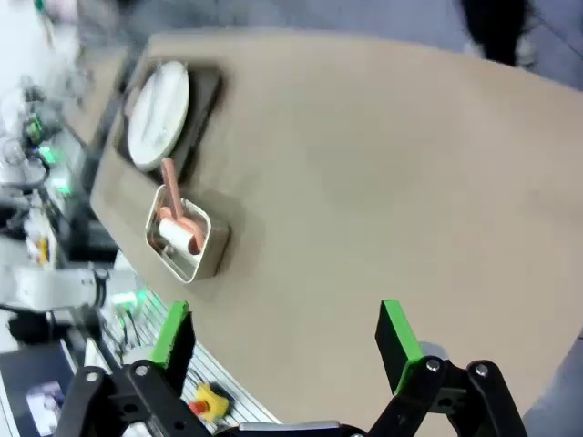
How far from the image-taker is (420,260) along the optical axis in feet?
1.225

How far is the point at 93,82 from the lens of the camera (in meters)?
1.783

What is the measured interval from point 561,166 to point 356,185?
26.5 centimetres

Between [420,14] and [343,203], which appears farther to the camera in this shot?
[420,14]

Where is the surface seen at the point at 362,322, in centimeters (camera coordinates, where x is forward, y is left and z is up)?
(40.9, -9.0, -12.7)

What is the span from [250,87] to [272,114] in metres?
0.088

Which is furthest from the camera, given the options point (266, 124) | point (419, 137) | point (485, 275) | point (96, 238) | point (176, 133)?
point (96, 238)

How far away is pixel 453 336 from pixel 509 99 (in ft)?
0.958

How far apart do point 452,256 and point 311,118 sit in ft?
0.929

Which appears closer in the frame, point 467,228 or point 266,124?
point 467,228

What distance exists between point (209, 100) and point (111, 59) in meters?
1.603

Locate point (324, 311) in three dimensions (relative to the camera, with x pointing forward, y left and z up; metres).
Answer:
(0.441, -0.044, -0.120)

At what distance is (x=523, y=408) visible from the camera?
0.277 meters

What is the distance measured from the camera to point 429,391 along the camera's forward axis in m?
0.080

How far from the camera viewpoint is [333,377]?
16.65 inches

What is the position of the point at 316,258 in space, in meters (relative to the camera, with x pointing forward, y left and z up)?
(0.455, -0.034, -0.047)

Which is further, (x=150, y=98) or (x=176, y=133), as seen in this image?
(x=150, y=98)

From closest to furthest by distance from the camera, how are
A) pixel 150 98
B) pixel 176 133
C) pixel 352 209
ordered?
pixel 352 209
pixel 176 133
pixel 150 98

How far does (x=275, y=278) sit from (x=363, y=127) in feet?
0.833

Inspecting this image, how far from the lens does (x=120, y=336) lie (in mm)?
1006

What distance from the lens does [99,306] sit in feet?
2.897

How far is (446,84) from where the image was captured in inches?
14.37

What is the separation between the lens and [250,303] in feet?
1.691
